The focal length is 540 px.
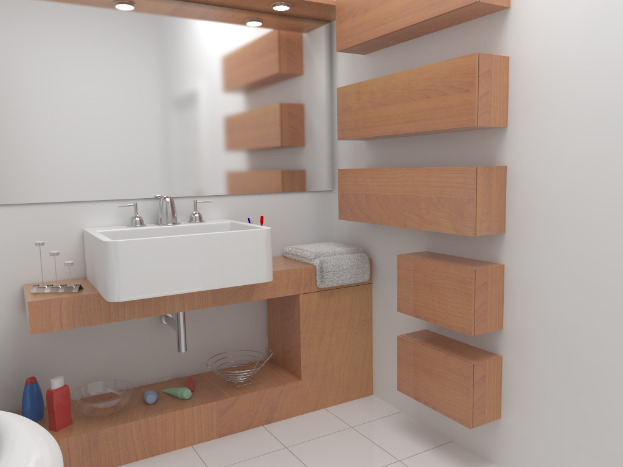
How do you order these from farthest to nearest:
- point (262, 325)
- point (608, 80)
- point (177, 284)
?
1. point (262, 325)
2. point (177, 284)
3. point (608, 80)

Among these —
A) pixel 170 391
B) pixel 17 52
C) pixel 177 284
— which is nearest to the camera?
pixel 177 284

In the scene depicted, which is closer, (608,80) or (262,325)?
(608,80)

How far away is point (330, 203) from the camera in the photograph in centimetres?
296

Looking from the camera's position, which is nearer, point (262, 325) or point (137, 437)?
point (137, 437)

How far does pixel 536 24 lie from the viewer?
180cm

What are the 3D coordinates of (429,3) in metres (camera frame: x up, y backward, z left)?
(0.85, -1.99, -0.44)

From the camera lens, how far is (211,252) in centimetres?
206

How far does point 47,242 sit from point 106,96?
26.3 inches

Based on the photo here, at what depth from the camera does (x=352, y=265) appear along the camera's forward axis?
2586 mm

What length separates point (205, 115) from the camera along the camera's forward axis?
2.55 meters

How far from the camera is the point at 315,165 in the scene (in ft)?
9.45

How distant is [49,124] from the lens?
222 cm

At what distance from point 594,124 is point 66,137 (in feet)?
6.52

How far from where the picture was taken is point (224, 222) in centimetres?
251

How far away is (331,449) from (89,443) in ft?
3.14

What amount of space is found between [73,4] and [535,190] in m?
1.96

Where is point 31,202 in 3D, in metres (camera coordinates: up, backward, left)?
(0.13, -2.21, 1.15)

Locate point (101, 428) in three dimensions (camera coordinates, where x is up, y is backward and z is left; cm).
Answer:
(-76, -210, 82)

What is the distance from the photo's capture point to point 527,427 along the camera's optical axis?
6.41 feet

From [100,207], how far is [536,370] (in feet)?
6.15

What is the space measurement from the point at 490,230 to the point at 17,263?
187 cm

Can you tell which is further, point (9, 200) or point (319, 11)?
point (319, 11)
